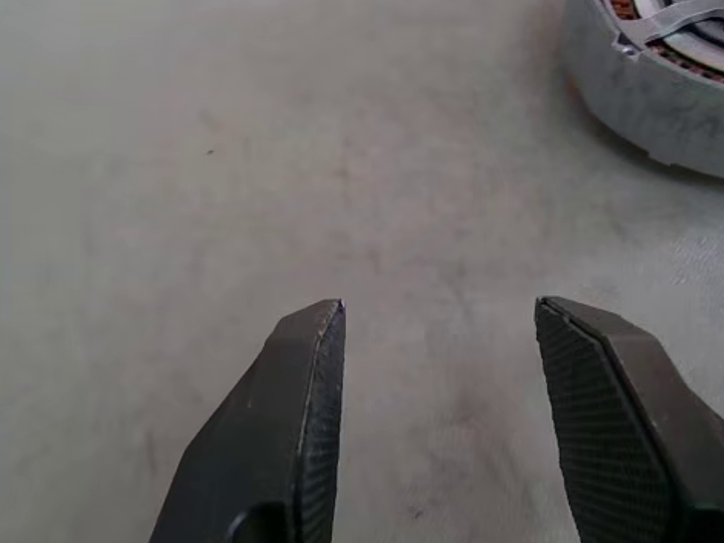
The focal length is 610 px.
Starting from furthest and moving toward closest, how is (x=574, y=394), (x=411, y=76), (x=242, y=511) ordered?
1. (x=411, y=76)
2. (x=574, y=394)
3. (x=242, y=511)

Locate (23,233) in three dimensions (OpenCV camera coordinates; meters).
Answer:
(-0.082, -0.009, 0.147)

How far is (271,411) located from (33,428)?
72 mm

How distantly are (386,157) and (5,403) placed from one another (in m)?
0.102

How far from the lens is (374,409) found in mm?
115

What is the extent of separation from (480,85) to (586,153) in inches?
1.44

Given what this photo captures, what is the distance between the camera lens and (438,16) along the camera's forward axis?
18.8 cm

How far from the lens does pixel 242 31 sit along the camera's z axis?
188mm

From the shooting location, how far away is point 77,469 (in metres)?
0.112

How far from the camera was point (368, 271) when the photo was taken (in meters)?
0.136

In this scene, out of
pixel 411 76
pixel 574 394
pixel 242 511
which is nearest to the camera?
pixel 242 511

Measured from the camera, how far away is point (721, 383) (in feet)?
0.378

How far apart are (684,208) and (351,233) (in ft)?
0.262

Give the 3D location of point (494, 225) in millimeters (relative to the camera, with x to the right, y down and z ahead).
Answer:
(31, -11, 142)

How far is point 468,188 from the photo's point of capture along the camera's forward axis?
14.9 centimetres

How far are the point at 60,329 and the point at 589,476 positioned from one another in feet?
0.356

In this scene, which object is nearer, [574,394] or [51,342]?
[574,394]

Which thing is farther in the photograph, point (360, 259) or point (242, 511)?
point (360, 259)

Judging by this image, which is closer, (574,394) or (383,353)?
(574,394)

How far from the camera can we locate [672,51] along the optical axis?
14.6cm

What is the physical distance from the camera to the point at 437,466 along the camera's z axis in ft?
0.352

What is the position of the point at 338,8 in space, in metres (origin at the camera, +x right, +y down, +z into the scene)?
(-0.007, -0.085, 0.192)

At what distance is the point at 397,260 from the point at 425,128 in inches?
1.73
